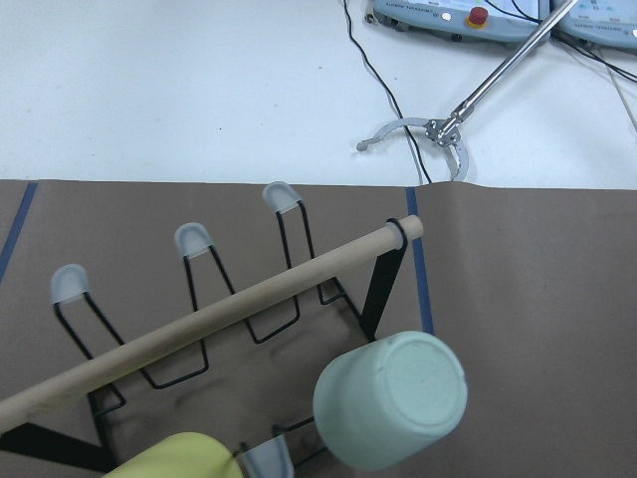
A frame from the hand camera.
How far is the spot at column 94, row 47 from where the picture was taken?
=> about 74.8 cm
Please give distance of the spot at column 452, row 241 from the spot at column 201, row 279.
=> about 25.1 cm
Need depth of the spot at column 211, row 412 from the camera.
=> about 37.3 cm
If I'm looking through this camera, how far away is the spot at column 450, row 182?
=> about 50.3 cm
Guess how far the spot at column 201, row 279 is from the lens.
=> about 43.6 cm
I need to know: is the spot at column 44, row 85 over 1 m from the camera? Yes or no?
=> no
